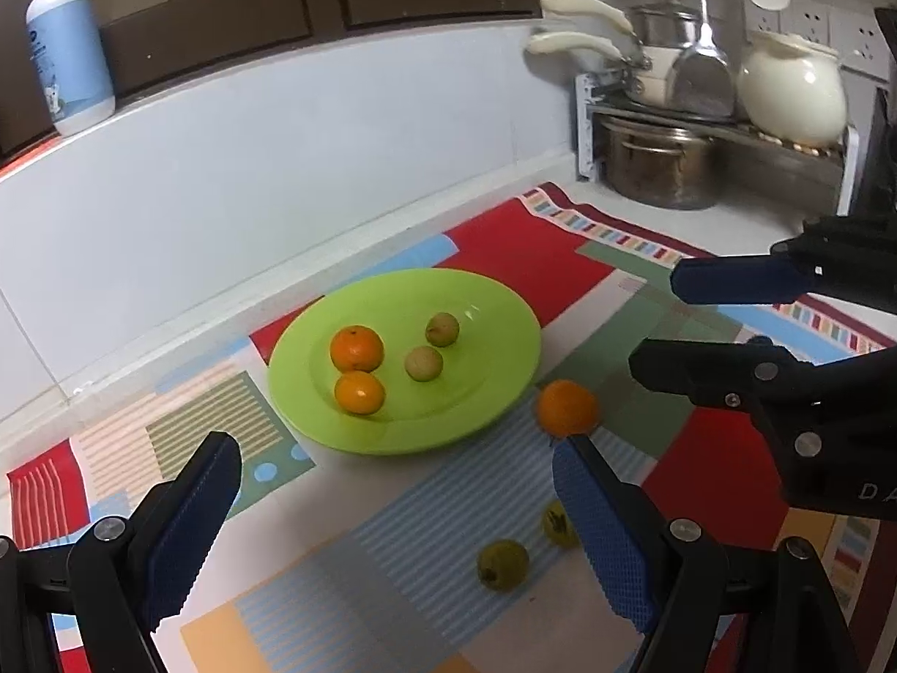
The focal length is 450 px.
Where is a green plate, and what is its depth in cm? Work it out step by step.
Pixel: (493, 357)
Endpoints: (269, 387), (541, 335)
Size in the image = sqrt((541 - 269)**2 + (387 - 335)**2) = 277 px
Real size ~ 21.1 cm
Depth = focal length * real size / size in the image = 450 * 21.1 / 277 = 34.3 cm
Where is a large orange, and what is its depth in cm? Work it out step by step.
Pixel: (359, 393)
Endpoints: (334, 392), (384, 392)
Size in the image = 384 - 334 = 50 px
Real size ~ 3.5 cm
Depth = focal length * real size / size in the image = 450 * 3.5 / 50 = 31.5 cm
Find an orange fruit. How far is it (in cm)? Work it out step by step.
Pixel: (355, 350)
Endpoints: (329, 348), (383, 348)
Size in the image = 383 - 329 = 54 px
Real size ~ 4.1 cm
Depth = focal length * real size / size in the image = 450 * 4.1 / 54 = 34.2 cm
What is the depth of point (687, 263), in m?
0.144
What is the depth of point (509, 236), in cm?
49.6
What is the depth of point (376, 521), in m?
0.249
